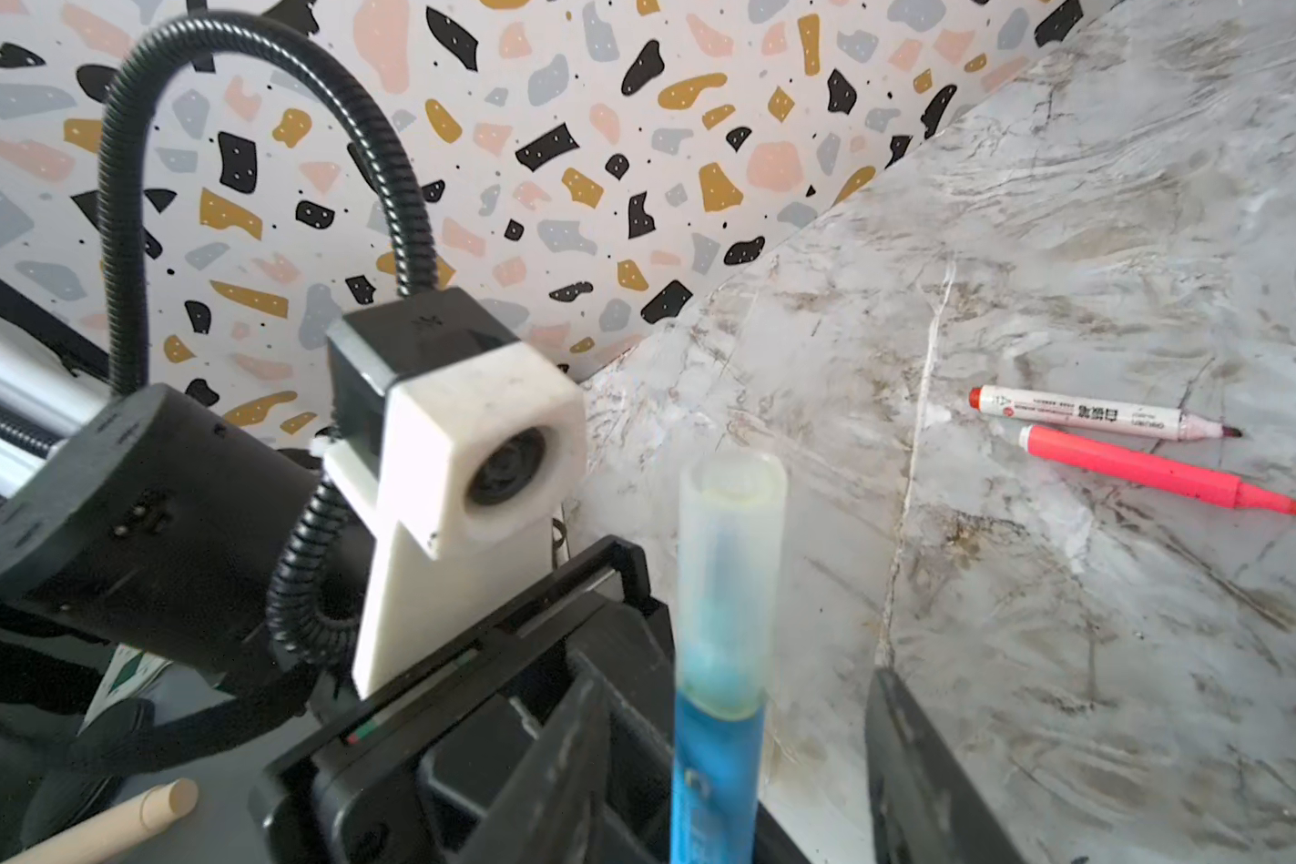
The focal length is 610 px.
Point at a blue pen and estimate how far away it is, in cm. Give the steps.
Pixel: (716, 686)
Edge pixels: (676, 673), (768, 680)
Apparent size = sqrt((768 - 676)**2 + (680 - 673)**2) = 92 px
Actual size ~ 1.4 cm
Distance = focal length * actual size / apparent size = 610 * 1.4 / 92 = 9.3 cm
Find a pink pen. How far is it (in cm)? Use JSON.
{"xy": [1219, 488], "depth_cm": 28.9}
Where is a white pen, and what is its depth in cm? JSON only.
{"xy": [1141, 420], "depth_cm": 32.3}
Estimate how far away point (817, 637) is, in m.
0.344
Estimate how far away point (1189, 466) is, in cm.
30.0
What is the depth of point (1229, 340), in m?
0.341
